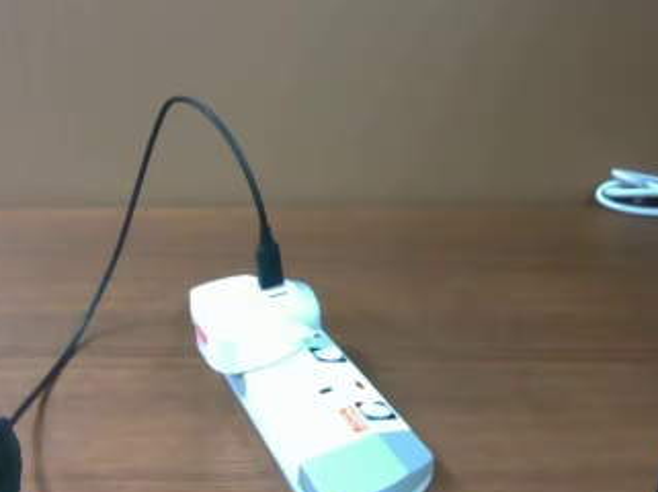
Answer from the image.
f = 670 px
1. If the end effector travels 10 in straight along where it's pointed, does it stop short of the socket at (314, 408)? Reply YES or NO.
NO
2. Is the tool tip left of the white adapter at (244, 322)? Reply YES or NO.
NO
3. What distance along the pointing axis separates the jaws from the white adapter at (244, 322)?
Only counting the approach direction, the white adapter at (244, 322) is forward of the fingertip plane by 9.2 in.
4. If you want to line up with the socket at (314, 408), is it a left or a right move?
In the photo, the socket at (314, 408) is found to the left of the gripper.
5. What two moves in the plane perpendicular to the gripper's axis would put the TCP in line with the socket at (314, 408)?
The sideways and vertical offset from the gripper's axis to the socket at (314, 408) is 0.6 in left and 6.4 in down.
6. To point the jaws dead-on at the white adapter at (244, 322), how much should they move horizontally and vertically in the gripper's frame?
Aligning the claw with the white adapter at (244, 322) in the gripper's own frame takes 2.1 in left and 5.2 in down.
